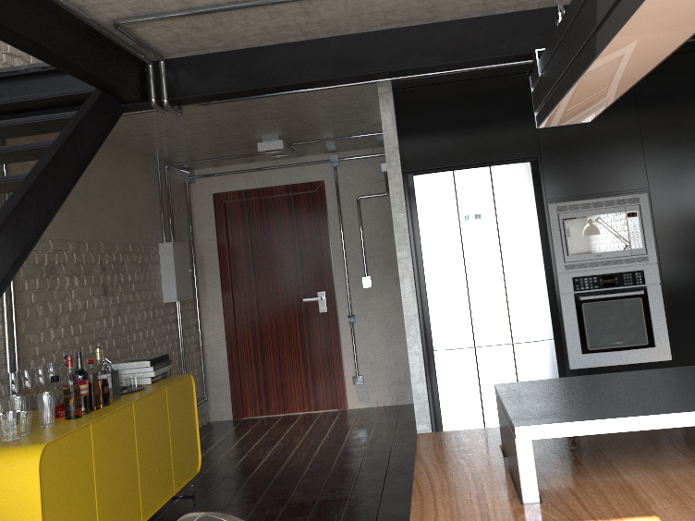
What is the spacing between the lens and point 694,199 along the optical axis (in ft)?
15.9

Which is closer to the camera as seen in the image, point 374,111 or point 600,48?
point 600,48

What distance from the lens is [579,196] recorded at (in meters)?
4.90

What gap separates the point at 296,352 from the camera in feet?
26.6

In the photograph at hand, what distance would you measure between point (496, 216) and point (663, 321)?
113 centimetres

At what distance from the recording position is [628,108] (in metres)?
4.87

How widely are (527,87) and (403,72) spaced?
1377mm

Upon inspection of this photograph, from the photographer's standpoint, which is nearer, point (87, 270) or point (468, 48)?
point (468, 48)

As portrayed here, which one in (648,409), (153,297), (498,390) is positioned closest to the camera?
(648,409)

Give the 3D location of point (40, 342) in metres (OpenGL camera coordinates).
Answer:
(-1.81, -0.48, -4.88)

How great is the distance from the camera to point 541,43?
3786mm

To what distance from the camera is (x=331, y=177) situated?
8.04m

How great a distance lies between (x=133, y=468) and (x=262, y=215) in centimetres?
403

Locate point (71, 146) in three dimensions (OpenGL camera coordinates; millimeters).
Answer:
(-1138, 470, -3335)

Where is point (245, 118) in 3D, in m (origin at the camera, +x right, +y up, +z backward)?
(-0.73, 1.01, -5.75)

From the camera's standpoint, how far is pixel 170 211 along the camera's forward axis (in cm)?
740

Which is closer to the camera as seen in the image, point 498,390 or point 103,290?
point 498,390

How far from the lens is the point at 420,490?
233cm

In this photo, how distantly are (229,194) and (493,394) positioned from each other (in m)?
4.04

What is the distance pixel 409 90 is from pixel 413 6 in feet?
4.82

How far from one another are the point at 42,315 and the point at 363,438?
281 cm

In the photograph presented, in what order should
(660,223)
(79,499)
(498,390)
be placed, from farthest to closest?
(660,223), (79,499), (498,390)

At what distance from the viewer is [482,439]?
2870 mm
